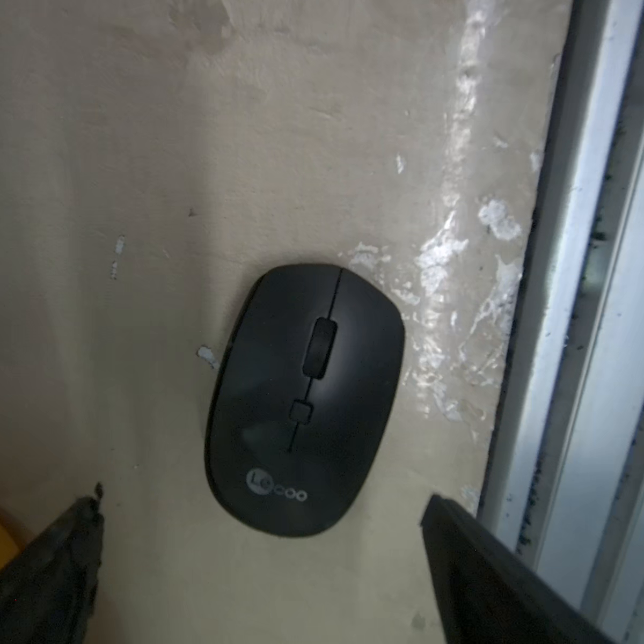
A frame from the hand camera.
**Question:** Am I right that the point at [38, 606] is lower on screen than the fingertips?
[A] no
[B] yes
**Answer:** B

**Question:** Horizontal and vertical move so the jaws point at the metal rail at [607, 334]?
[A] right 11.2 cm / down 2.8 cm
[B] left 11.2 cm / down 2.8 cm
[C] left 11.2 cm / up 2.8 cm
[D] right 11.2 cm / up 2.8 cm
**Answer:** D

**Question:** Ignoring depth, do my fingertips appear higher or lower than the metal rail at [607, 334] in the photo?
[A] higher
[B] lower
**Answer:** B

